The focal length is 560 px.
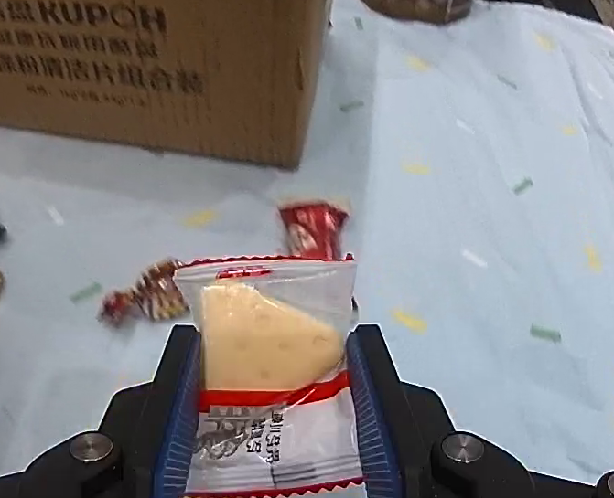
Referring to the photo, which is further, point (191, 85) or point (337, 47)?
point (337, 47)

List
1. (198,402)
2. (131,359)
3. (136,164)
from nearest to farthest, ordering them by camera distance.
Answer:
1. (198,402)
2. (131,359)
3. (136,164)

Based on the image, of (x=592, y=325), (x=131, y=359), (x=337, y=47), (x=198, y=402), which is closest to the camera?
(x=198, y=402)

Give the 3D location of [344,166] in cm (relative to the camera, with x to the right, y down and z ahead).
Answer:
(2.0, -4.4, 29.9)

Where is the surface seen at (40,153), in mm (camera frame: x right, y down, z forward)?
(-150, -51, 290)

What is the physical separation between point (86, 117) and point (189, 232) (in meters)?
0.09

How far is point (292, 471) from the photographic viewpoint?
101mm

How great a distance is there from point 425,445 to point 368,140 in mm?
251

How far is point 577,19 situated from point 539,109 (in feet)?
0.51

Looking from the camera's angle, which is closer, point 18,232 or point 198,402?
point 198,402

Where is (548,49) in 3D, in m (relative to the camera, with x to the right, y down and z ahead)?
(0.183, -0.144, 0.375)

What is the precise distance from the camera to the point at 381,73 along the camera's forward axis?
349mm

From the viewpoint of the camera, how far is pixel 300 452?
104 mm

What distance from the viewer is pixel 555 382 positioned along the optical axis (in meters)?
0.23

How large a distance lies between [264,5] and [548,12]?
0.32 meters

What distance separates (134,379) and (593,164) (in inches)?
11.12

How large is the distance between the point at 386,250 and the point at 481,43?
0.21m

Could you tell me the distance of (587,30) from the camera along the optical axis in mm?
408

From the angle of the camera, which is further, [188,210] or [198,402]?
[188,210]

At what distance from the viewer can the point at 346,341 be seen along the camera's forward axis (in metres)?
0.12

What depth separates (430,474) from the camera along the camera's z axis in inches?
2.87

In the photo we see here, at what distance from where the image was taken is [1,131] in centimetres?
29.8

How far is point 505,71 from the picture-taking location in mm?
360
